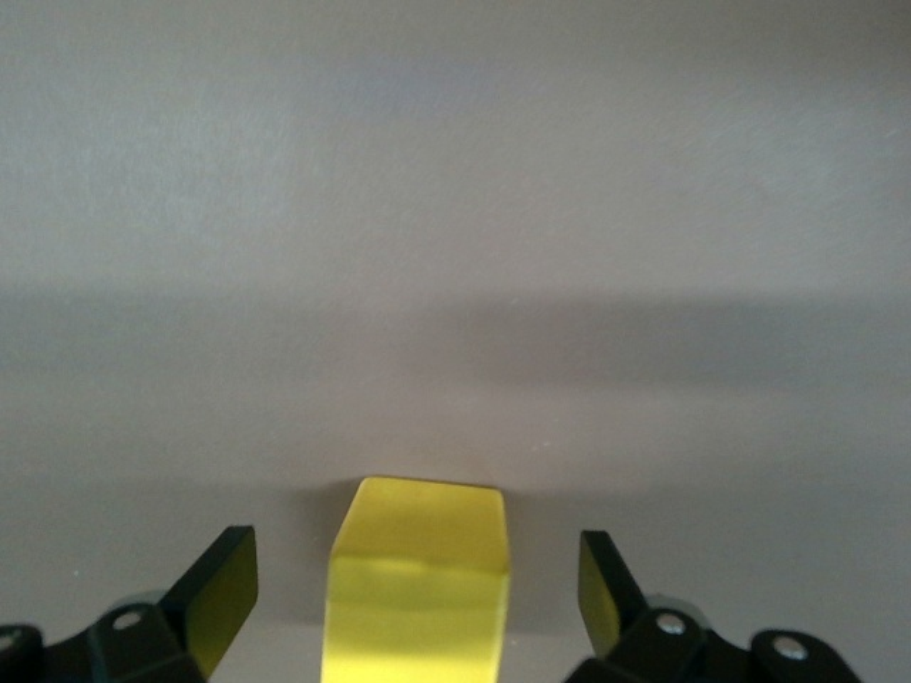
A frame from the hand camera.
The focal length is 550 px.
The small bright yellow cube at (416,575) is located 0.017 meters from the end effector's fingertips.
